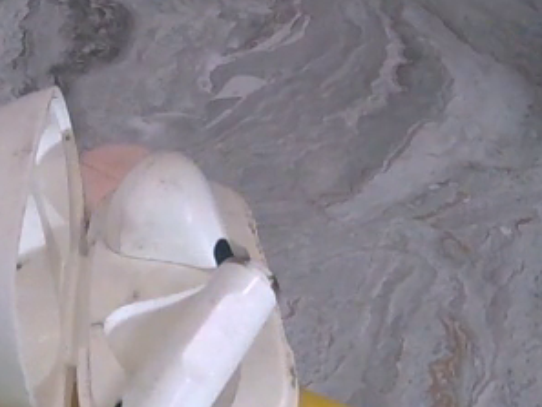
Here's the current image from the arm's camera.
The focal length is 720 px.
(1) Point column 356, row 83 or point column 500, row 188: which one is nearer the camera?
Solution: point column 500, row 188
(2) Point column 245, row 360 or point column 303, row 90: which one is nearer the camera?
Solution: point column 245, row 360
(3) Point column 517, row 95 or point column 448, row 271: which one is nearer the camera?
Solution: point column 448, row 271
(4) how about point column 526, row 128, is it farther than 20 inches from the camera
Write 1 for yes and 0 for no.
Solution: 0
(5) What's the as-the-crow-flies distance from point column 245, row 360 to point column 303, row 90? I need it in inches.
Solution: 15.1 inches
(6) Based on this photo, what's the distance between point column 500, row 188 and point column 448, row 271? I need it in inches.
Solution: 2.8 inches
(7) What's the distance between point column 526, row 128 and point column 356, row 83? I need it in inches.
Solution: 3.9 inches
